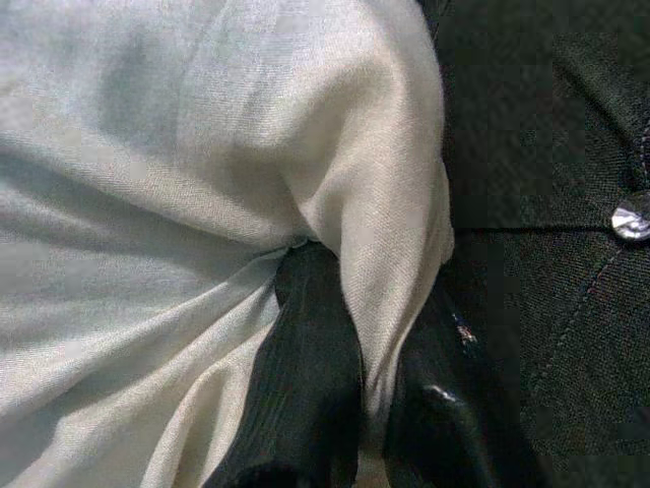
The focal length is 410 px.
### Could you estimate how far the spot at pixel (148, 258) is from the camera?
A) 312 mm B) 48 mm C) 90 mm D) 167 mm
C)

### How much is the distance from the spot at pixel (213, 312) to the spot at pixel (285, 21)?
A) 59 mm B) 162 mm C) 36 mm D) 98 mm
A)

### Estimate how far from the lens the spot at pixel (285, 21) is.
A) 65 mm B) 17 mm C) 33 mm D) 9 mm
A)

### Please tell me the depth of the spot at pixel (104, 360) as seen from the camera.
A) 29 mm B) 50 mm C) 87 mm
C)

